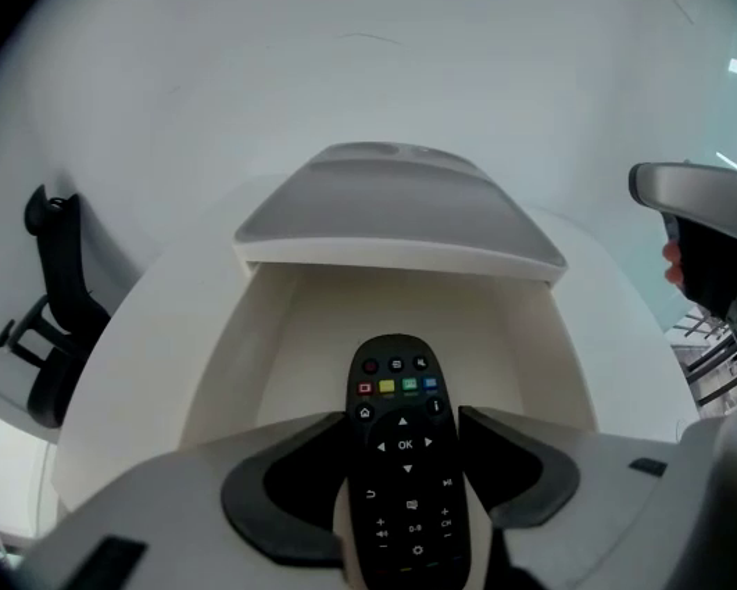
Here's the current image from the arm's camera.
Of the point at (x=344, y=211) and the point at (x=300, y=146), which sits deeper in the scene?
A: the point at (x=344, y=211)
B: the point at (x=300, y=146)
B
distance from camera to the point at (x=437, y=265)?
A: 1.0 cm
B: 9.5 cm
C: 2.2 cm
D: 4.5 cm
B
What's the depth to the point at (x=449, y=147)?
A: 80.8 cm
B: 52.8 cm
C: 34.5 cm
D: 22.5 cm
C
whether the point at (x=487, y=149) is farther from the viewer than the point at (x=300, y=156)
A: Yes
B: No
B
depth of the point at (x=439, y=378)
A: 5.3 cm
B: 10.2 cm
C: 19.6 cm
B
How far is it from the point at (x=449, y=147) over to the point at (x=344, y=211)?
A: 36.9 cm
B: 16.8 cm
A
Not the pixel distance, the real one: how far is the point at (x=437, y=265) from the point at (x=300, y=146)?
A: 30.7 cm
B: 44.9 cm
B
